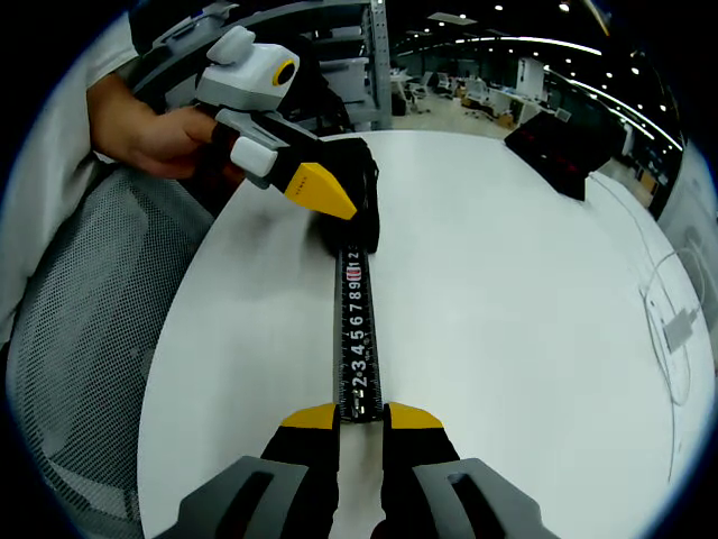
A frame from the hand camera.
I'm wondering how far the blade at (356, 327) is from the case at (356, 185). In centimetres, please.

10.4 cm

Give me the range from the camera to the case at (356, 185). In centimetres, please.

16.7 cm

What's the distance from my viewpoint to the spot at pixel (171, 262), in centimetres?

22.6 cm

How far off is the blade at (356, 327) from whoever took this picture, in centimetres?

13.4 cm

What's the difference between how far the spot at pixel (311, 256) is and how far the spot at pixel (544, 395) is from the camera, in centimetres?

9.2 cm

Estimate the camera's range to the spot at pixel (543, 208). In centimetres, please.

24.0 cm

